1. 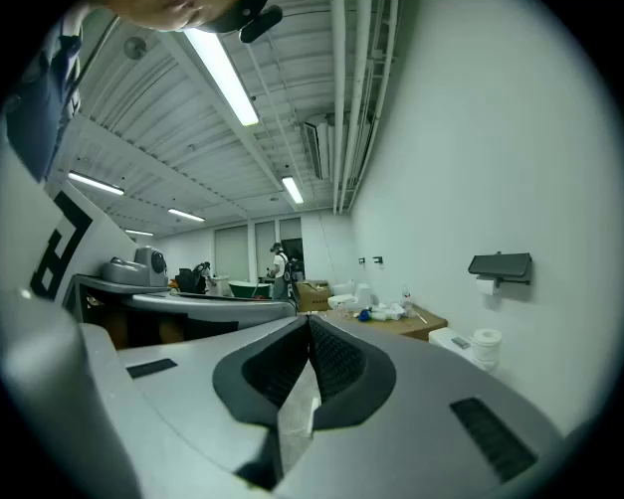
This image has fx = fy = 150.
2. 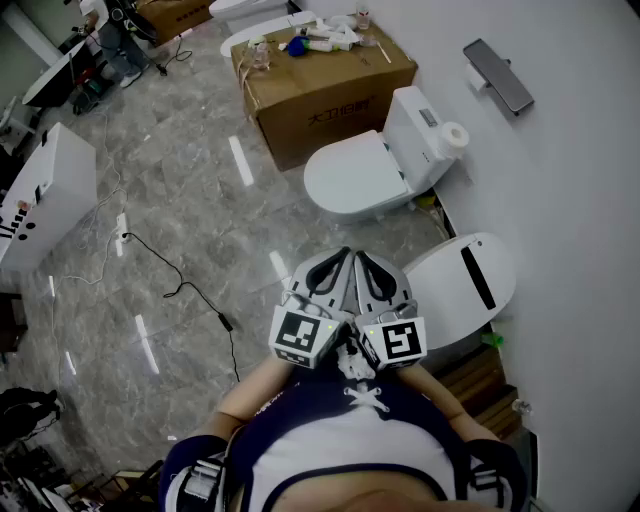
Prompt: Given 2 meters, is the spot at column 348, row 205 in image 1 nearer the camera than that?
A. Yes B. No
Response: B

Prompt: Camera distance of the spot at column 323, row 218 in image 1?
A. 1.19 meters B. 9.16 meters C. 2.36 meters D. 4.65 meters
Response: D

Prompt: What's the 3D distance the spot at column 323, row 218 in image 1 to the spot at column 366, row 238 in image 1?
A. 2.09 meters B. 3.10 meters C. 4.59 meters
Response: A

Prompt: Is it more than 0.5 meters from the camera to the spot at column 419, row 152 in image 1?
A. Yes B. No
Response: A

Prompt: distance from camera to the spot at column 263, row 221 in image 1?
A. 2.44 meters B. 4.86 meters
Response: B

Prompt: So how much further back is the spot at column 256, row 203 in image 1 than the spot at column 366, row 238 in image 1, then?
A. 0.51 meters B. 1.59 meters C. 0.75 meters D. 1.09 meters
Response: D

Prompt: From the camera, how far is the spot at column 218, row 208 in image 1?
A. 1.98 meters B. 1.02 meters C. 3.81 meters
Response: C

